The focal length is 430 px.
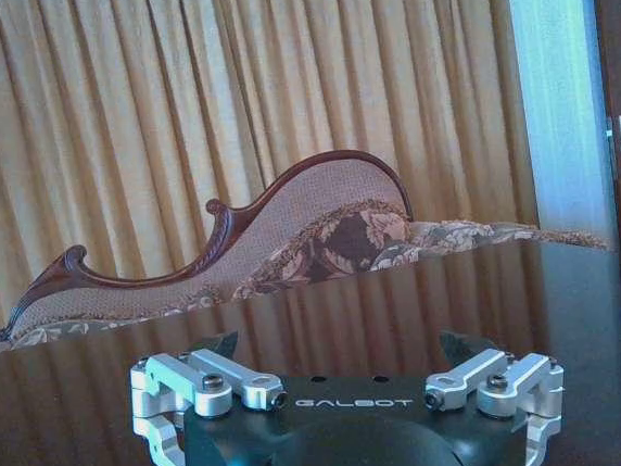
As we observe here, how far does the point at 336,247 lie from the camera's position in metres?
1.49

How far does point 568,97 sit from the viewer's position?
1738 millimetres

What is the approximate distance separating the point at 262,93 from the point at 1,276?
5.224 ft

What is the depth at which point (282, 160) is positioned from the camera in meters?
2.30

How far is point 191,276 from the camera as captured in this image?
1712 mm

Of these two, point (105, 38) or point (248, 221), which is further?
point (105, 38)

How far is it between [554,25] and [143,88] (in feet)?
6.19

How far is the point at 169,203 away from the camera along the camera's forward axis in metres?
2.20

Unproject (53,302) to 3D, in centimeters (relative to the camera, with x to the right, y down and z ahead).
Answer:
(-96.4, 26.2, 159.8)

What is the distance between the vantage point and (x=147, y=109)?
2147 millimetres

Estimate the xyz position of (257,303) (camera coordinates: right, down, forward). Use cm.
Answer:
(-6.8, 9.2, 55.3)

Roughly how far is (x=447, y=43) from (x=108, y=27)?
5.871 feet

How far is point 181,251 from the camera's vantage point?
222.9 centimetres

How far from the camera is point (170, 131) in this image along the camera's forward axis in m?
2.16

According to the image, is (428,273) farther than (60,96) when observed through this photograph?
No

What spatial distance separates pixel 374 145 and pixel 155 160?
3.793 feet

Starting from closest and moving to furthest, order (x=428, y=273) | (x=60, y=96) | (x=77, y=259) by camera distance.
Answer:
(x=428, y=273) < (x=77, y=259) < (x=60, y=96)

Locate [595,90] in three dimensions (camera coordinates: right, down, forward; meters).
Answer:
(1.088, -0.544, 1.598)

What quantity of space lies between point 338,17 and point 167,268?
1.61 m

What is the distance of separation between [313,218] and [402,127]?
100.4cm

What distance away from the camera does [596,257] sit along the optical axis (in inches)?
19.53

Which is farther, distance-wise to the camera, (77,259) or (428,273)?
(77,259)

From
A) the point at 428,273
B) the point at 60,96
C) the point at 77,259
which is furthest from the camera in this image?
the point at 60,96
